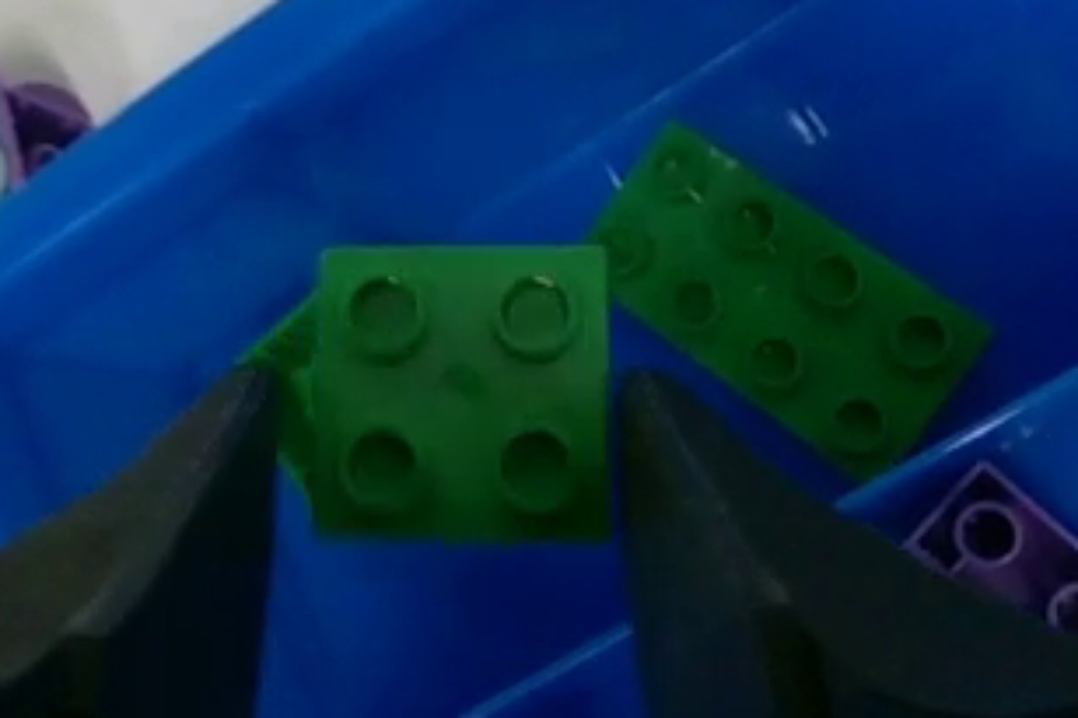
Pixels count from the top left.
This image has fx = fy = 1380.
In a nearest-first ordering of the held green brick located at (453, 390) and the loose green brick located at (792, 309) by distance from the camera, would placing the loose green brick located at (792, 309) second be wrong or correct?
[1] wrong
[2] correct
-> [2] correct
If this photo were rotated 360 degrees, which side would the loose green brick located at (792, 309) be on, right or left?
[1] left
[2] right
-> [2] right
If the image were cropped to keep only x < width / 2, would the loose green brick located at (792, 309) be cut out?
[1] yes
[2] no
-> [1] yes
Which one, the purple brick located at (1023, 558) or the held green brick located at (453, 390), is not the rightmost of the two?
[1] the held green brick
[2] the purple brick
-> [1] the held green brick
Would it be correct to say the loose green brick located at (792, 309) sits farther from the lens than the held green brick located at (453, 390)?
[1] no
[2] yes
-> [2] yes
